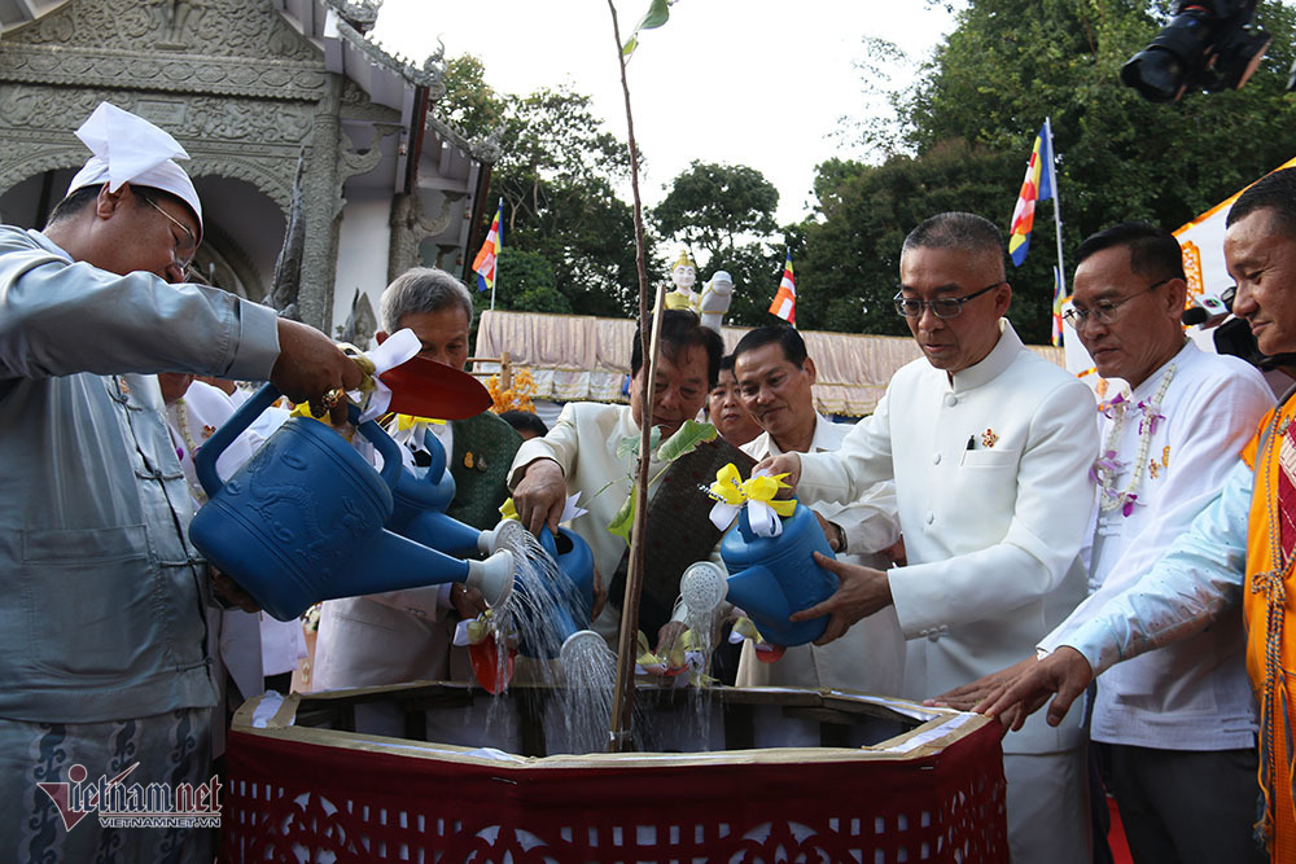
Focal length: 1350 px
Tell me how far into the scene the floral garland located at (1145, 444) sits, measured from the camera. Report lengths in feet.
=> 7.4 ft, roughly.
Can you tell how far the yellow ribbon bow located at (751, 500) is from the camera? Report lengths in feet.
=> 6.6 ft.
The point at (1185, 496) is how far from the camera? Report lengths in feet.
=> Maybe 6.9 ft.
